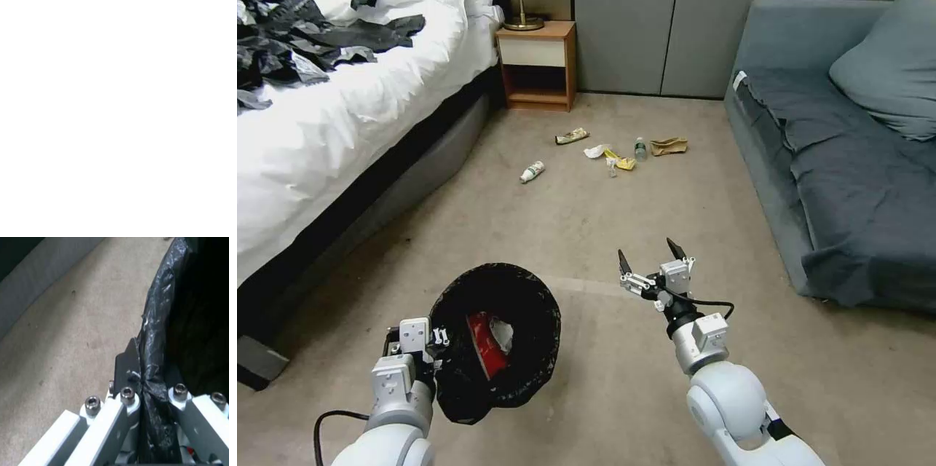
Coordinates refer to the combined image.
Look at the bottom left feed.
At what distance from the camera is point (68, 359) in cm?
56.9

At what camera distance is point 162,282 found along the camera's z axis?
12.3cm

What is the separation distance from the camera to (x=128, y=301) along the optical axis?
26.03 inches

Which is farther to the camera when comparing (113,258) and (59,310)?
(113,258)

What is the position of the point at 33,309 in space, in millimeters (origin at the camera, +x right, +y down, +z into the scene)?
(-353, -136, 738)

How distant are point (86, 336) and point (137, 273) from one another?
326mm

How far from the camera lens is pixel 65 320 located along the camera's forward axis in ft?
2.21

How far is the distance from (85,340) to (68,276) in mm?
353

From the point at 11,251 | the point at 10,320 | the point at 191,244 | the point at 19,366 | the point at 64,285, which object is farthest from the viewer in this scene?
the point at 64,285

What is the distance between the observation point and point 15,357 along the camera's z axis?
24.46 inches

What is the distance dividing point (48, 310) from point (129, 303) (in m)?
0.34

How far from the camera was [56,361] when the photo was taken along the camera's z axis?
22.68 inches

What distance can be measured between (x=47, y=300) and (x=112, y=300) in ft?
0.98

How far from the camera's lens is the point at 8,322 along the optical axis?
68.7cm

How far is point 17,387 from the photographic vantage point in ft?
1.81

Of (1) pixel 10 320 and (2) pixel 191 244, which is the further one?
(1) pixel 10 320

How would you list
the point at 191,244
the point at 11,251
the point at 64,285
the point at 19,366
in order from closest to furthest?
1. the point at 191,244
2. the point at 11,251
3. the point at 19,366
4. the point at 64,285

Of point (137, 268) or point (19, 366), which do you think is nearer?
point (19, 366)

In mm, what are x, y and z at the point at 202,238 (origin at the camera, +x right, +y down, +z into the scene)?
(69, -67, 128)

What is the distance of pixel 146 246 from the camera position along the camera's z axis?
0.84 meters

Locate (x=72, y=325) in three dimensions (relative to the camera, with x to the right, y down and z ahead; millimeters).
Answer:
(-159, -75, 650)

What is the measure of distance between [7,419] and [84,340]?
0.29 m

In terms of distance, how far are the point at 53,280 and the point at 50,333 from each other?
25.7cm
